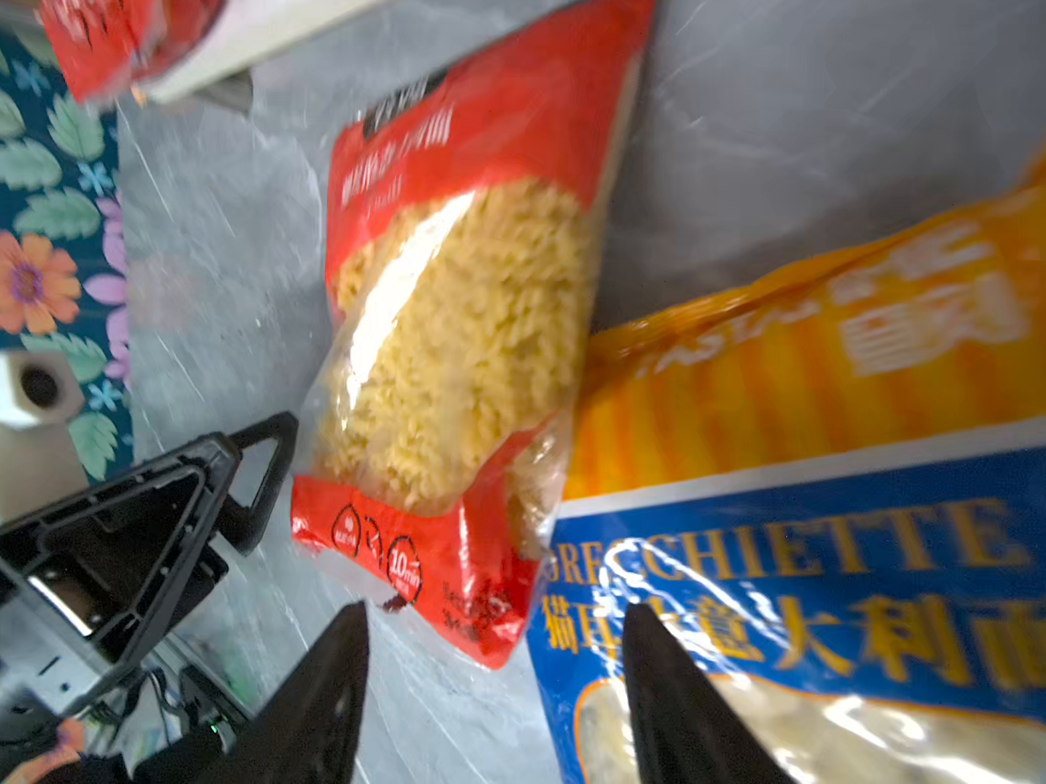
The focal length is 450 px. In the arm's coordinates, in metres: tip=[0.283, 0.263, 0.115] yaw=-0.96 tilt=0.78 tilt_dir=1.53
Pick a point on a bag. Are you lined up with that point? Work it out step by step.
Bag: pixel (476, 169)
Going straight down, the gripper lands at: (485, 624)
Error right in the image ≈ -0.035 m
Error up in the image ≈ 0.110 m
Image right, in the arm's axes = (cos(yaw), sin(yaw)) = (cos(-0.96), sin(-0.96)) = (0.574, -0.819)
Image up, in the arm's axes = (-sin(yaw), cos(yaw)) = (0.819, 0.574)
Move = error right × image right + error up × image up = -0.035 × (0.574, -0.819) + 0.110 × (0.819, 0.574) = (0.070, 0.092) m
New position = tip + move = (0.283, 0.263) + (0.070, 0.092) = (0.353, 0.355) m
Distance to move = √(0.070² + 0.092²) = 0.116 m
Lined up (within 0.02 m)? 0.116 ≥ 0.02, so no
